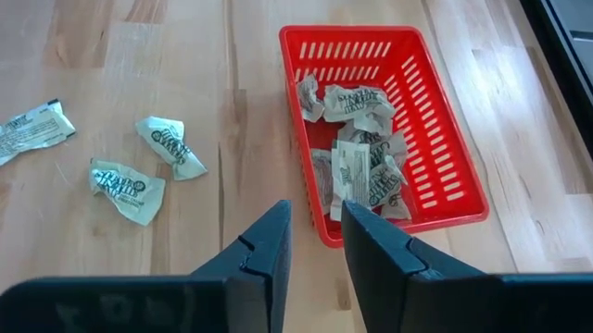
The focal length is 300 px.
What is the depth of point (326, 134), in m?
0.246
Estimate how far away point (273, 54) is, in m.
0.269
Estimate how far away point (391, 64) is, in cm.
25.2
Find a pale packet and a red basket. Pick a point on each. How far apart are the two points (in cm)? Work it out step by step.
Pale packet: at (132, 190), depth ≈ 19.8 cm
Red basket: at (355, 55), depth ≈ 24.2 cm
Offset across the image ≈ 18.7 cm
Depth offset = 24.2 - 19.8 = 4.4 cm
Straight-line distance = sqrt(offset across the image^2 + depth offset^2) = sqrt(18.7^2 + 4.4^2) = 19.2 cm
